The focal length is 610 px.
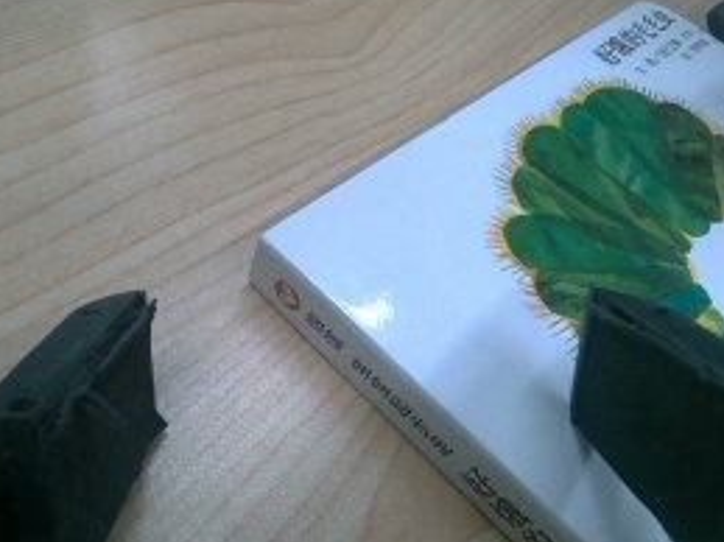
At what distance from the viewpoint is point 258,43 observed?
16.4 cm

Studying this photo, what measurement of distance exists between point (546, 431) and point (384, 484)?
0.095 feet

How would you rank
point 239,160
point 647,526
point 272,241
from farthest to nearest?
point 239,160 → point 272,241 → point 647,526

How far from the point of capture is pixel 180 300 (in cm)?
11.4

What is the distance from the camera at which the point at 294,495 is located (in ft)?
0.329

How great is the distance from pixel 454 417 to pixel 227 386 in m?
0.040

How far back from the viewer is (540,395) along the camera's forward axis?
0.102 m

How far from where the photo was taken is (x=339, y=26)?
17.9 cm

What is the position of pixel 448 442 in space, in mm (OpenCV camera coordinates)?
(15, 30, 105)

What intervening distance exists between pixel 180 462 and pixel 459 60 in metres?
0.142

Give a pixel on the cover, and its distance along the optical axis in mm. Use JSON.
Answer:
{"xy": [487, 241], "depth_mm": 126}

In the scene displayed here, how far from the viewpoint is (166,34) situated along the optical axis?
15.6cm

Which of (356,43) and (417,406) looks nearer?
(417,406)

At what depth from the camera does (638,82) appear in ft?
0.589

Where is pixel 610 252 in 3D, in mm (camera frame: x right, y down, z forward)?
(52, -4, 133)

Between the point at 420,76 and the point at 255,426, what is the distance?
114 mm

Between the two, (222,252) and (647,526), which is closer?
(647,526)

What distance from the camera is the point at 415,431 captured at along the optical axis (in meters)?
0.109
